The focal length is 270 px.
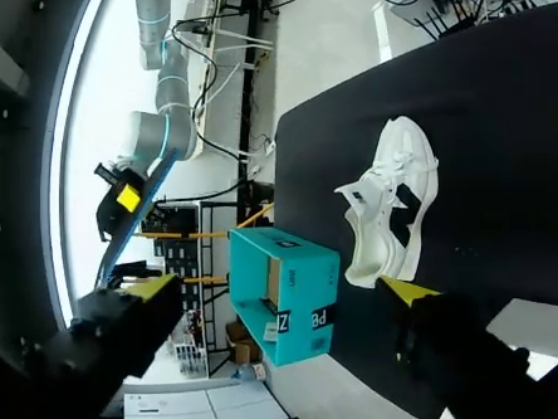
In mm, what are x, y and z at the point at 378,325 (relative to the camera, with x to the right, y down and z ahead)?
(207, 244, 488)

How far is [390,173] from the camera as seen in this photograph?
14.50 inches

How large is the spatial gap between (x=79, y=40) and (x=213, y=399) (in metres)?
4.649

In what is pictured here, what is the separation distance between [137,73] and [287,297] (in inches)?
135.13

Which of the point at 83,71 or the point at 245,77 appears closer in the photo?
the point at 83,71

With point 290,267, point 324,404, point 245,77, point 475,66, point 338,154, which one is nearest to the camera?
point 475,66

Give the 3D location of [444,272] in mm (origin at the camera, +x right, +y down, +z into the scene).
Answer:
(266, 107, 360)

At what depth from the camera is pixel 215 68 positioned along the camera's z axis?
3.143m

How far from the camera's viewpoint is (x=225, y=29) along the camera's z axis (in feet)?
10.006

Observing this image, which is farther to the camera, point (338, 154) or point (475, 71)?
point (338, 154)

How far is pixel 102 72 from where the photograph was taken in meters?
2.504

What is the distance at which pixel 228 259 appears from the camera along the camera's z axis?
347.1 centimetres

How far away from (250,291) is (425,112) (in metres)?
0.815

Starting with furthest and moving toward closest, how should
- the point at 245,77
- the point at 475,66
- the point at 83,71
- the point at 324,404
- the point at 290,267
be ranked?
1. the point at 245,77
2. the point at 83,71
3. the point at 324,404
4. the point at 290,267
5. the point at 475,66

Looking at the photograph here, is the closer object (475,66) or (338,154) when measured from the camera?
(475,66)

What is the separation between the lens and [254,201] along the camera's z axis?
271.9 centimetres

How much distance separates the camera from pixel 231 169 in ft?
11.284

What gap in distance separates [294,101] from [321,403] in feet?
9.319

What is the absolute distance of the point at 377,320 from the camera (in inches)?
19.37

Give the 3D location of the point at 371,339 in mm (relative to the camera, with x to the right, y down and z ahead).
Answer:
(199, 285, 503)

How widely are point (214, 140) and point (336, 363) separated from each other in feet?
9.638

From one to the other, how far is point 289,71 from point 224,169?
1546mm

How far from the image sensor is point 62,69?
2.005 meters
